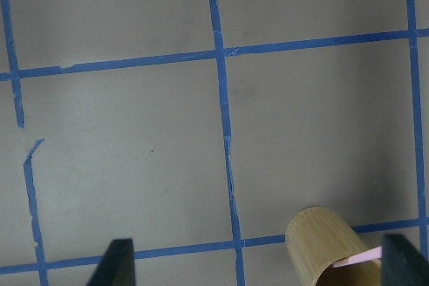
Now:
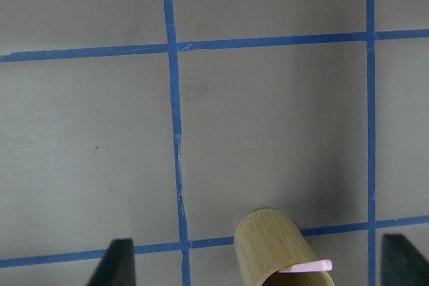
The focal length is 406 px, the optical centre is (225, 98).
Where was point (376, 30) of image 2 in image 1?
[417, 27]
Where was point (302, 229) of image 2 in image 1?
[353, 226]
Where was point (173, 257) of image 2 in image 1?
[226, 256]
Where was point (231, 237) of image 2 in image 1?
[283, 235]
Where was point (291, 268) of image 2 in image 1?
[347, 261]
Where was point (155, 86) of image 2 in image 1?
[205, 91]
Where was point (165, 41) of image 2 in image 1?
[212, 47]
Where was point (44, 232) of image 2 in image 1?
[106, 232]
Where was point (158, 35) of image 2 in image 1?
[206, 42]
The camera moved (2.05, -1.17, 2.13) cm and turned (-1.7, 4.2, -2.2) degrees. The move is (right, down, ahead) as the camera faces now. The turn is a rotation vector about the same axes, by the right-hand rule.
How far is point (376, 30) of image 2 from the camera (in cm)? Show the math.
Match in image 1: (417, 27)
Lens distortion: small
With the camera's turn undone = (417, 27) rotated by (1.7, -4.2, 2.2) degrees = (385, 24)
Disparity in x = 385 - 376 = 9 px, too small to triangulate
Estimated depth ≈ 48.5 cm
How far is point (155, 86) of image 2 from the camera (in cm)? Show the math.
Match in image 1: (205, 91)
Lens distortion: small
With the camera's turn undone = (205, 91) rotated by (1.7, -4.2, 2.2) degrees = (175, 78)
Disparity in x = 175 - 155 = 20 px
Pixels from centre = 175 - 225 = -50 px
Depth = (focal length × move right - pixels from centre × move ahead) / disparity = (406 × 2.05 - (-50) × 2.13) / 20 = (832.3 - (-106.5)) / 20 = 938.8 / 20 = 46.9 cm
